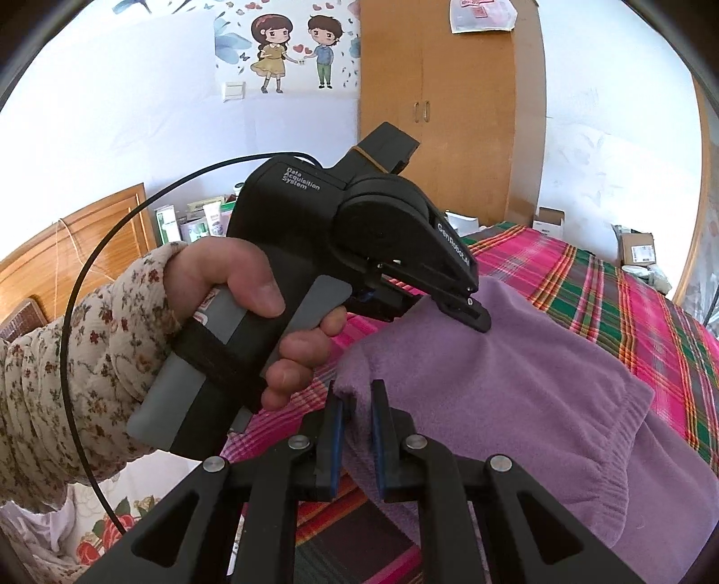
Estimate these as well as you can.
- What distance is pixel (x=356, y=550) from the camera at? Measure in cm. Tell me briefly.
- The camera is separated from pixel (x=356, y=550) by 10.3 cm.
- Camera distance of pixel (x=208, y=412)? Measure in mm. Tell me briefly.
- Pixel (x=208, y=412) sits 88 mm from the camera.
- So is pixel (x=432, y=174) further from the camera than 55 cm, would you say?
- Yes
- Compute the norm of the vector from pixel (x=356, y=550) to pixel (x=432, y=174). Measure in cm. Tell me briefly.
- A straight line from pixel (x=356, y=550) to pixel (x=432, y=174) would be 122.0 cm long.
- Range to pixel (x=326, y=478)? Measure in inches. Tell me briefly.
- From the lens, pixel (x=326, y=478) is about 2.6 in away.
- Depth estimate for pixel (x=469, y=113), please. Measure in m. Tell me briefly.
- In camera coordinates, pixel (x=469, y=113) has a depth of 0.775 m.
